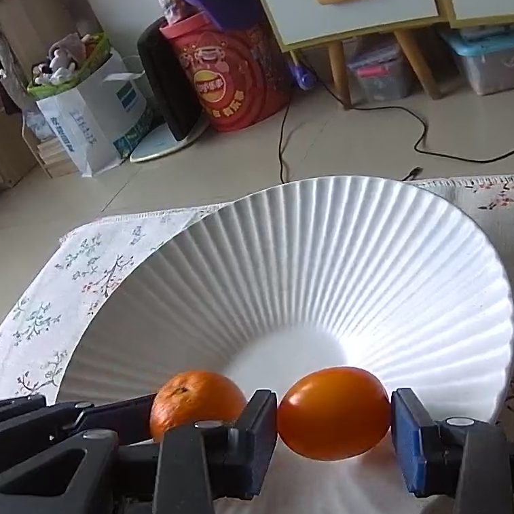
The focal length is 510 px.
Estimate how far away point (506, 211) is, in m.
0.258
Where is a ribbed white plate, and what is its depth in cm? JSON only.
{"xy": [301, 278], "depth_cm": 25.1}
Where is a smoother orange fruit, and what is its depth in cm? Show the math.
Position in the image: (335, 412)
Opposite edges: (333, 367), (333, 460)
Apparent span = 460 - 367 = 93 px
Physical span ≈ 2.6 cm
Depth = focal length × physical span / apparent span = 510 × 2.6 / 93 = 14.3 cm
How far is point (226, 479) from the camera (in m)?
0.092
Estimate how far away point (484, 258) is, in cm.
18.7
